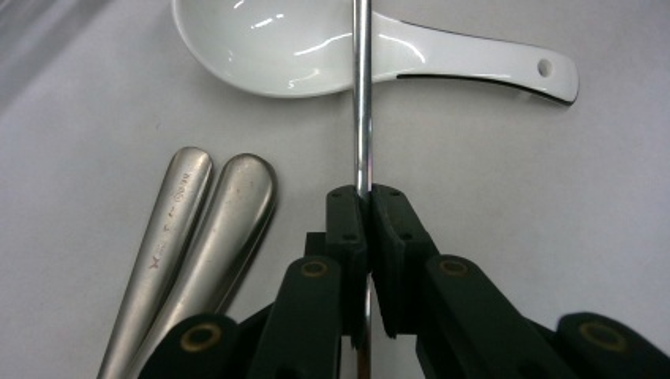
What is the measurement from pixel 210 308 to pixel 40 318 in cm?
4.9

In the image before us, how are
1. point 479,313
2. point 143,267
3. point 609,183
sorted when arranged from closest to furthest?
point 479,313 < point 143,267 < point 609,183

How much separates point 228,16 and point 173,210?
61 mm

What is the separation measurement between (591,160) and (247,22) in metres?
0.128

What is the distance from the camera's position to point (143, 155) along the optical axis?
10.8 centimetres

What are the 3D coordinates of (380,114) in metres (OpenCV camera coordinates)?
(0.015, -0.026, 0.117)

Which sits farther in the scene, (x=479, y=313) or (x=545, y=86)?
(x=545, y=86)

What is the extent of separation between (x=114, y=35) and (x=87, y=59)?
0.011 meters

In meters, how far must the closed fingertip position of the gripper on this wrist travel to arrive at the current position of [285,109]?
0.043

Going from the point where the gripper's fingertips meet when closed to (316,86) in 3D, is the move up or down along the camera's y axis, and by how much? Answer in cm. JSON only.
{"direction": "up", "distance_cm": 4.0}

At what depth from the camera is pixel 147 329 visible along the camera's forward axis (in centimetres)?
10.0

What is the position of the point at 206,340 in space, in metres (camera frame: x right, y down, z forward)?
(-0.021, 0.024, 0.054)

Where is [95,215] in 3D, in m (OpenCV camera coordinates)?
(-0.074, 0.008, 0.105)

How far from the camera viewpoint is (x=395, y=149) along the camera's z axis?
0.116 metres

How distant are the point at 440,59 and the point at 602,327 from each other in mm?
84

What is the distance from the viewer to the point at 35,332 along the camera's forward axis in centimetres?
9.9

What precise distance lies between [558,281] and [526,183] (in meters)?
0.035

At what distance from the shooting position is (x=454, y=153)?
118 mm

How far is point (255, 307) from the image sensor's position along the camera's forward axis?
0.106 metres

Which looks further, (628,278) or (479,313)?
(628,278)

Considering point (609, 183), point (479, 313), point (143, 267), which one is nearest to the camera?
point (479, 313)

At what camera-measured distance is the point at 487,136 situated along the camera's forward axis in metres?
0.120

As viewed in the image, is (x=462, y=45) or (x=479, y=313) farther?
(x=462, y=45)

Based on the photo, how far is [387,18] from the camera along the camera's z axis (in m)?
0.108

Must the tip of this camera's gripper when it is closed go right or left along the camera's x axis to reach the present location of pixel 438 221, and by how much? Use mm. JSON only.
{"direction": "right", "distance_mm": 25}

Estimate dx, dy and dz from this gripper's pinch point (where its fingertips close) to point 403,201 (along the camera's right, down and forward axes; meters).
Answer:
(0.008, -0.005, -0.028)

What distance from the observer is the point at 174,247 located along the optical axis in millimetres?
104
